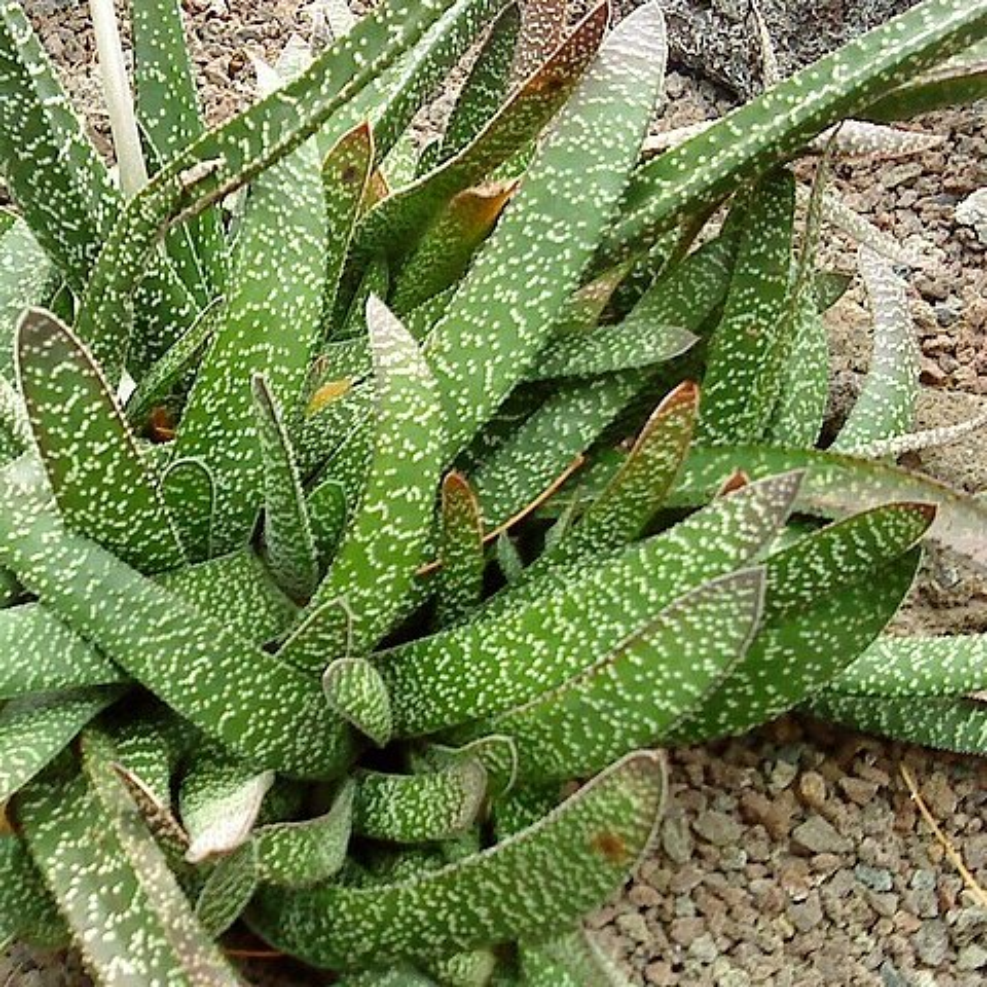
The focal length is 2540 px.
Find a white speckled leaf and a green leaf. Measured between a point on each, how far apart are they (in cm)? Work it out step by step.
White speckled leaf: pixel (572, 613), depth ≈ 66.8 cm
Green leaf: pixel (258, 342), depth ≈ 70.2 cm
Gap across the image ≈ 11.3 cm
Depth gap = 70.2 − 66.8 = 3.4 cm
Total distance = √(gap across the image² + depth gap²) = √(11.3² + 3.4²) = 11.8 cm
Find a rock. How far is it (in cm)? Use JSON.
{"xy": [819, 837], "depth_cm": 74.6}
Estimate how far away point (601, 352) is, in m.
0.741
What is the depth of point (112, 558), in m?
0.670
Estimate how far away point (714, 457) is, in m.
0.738
